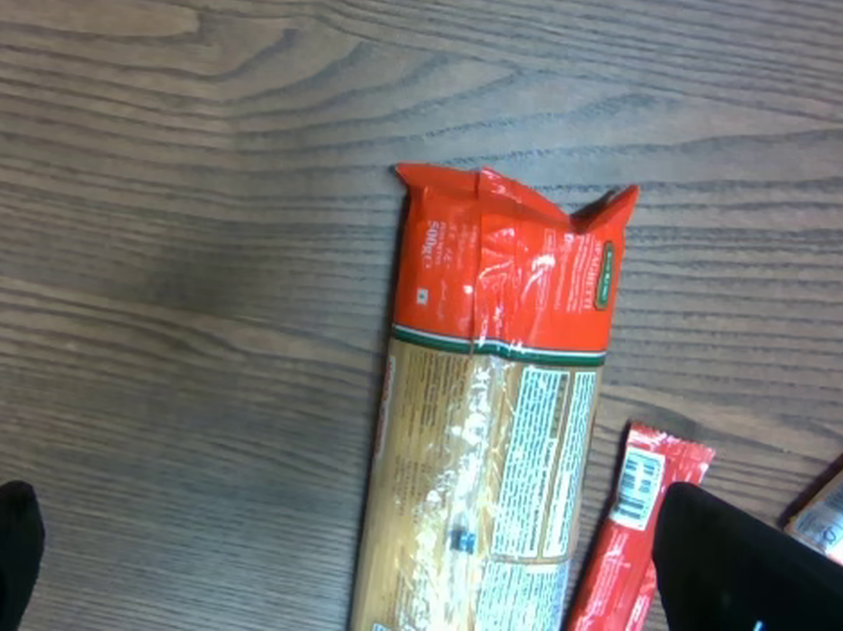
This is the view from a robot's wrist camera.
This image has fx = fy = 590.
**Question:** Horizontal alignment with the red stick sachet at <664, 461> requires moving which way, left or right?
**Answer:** right

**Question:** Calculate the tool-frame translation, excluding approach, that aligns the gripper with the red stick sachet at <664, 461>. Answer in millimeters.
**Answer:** 136 mm right; 92 mm down

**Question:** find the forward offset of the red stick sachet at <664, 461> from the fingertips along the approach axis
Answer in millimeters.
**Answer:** 120 mm

